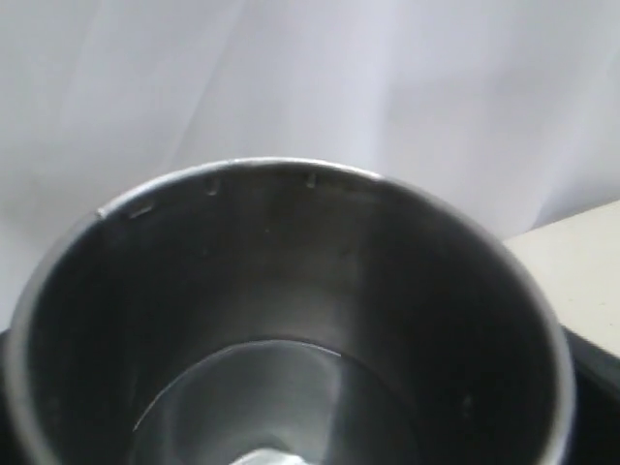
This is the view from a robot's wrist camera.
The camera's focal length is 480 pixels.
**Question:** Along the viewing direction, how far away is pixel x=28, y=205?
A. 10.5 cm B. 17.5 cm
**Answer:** B

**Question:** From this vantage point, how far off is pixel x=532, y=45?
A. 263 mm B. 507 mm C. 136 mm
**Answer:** A

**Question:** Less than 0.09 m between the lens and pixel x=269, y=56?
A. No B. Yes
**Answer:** A

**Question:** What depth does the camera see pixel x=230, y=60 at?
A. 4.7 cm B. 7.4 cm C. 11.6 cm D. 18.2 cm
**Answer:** D

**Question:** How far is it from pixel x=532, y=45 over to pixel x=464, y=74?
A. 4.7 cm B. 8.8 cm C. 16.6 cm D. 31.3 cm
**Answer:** A

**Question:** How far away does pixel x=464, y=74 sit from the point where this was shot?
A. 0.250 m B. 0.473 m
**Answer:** A

